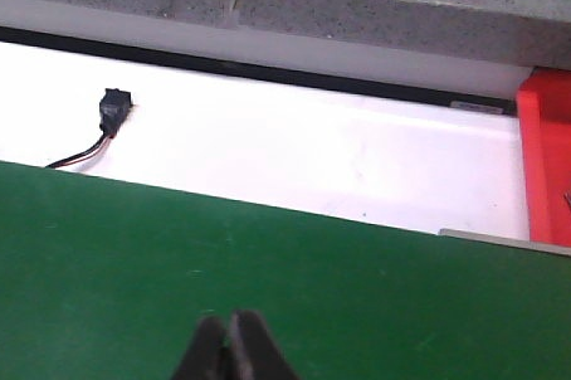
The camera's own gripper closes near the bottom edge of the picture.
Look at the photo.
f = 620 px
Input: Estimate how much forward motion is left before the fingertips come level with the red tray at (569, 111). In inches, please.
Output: 14
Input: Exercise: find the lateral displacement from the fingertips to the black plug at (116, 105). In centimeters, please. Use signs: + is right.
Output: -9
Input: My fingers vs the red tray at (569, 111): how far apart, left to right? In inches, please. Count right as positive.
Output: 10
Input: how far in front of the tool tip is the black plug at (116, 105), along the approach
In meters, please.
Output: 0.37
